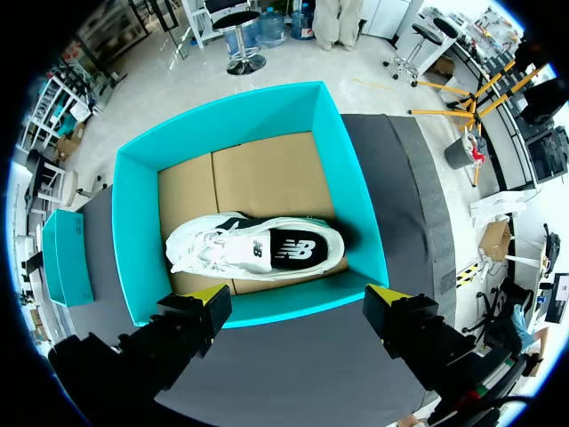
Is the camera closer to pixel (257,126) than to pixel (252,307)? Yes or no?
no
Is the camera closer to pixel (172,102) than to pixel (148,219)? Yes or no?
no
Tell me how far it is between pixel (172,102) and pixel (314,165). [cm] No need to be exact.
approx. 180cm
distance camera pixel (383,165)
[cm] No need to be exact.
approx. 36cm
